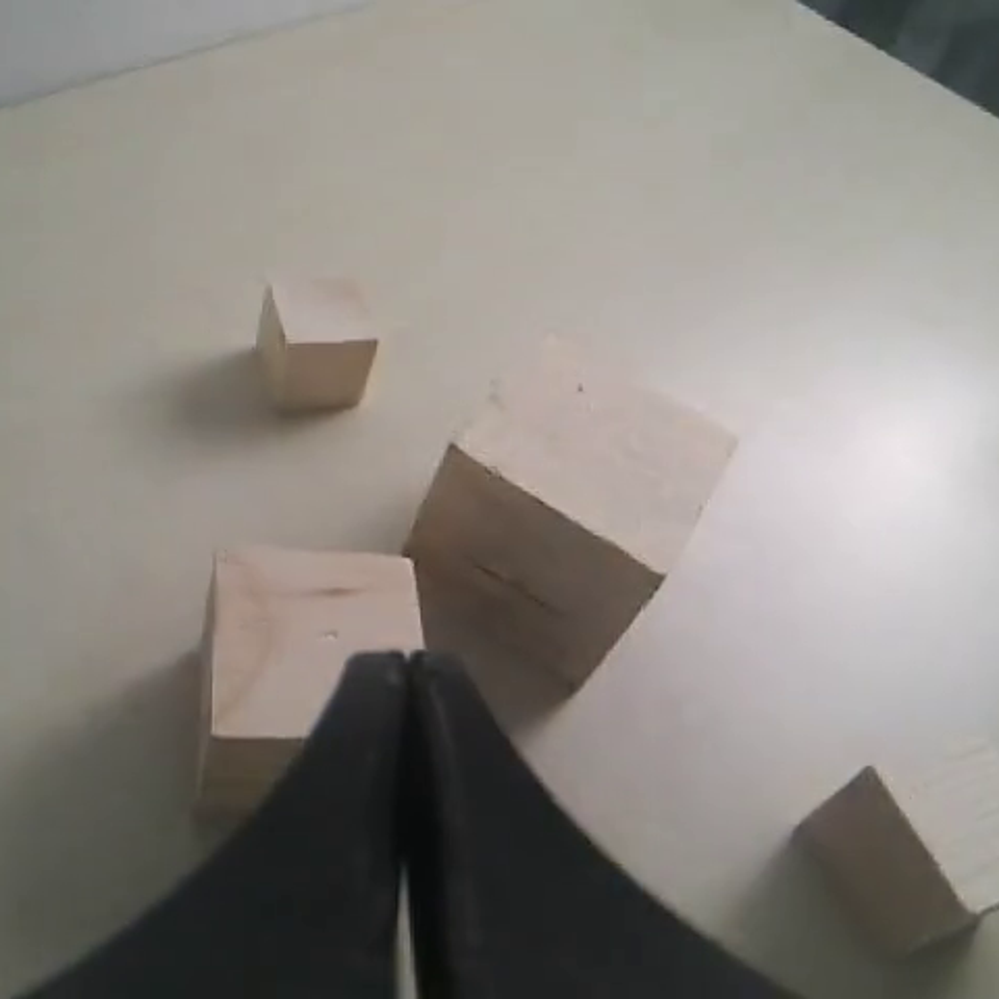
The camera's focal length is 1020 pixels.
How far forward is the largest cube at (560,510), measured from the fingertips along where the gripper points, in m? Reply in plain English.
The axial distance from the jaws to the largest cube at (560,510) is 0.196m.
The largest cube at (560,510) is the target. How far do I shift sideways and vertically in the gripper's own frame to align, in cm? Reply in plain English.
To line the gripper up with the largest cube at (560,510) in its own frame, it should move 4.7cm to the right and 5.9cm down.
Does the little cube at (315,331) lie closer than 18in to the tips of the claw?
Yes
